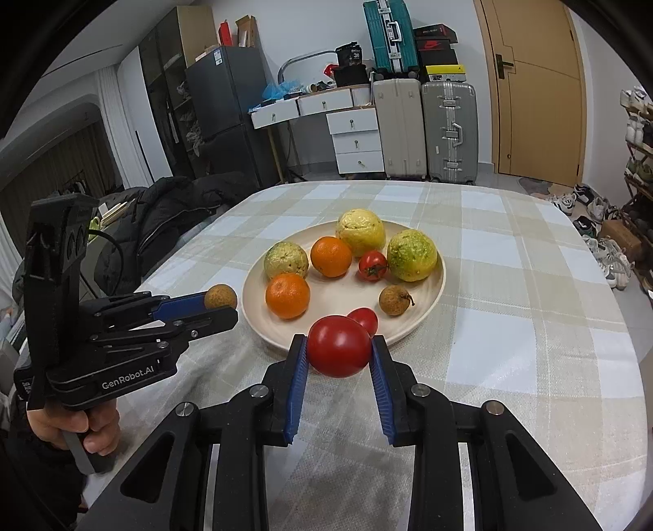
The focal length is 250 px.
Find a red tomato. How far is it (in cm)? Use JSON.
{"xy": [338, 345], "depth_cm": 10.5}
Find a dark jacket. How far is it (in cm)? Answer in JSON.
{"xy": [171, 212], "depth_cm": 63.9}
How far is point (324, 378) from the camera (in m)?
0.178
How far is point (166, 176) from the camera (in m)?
2.302
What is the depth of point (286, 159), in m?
2.096
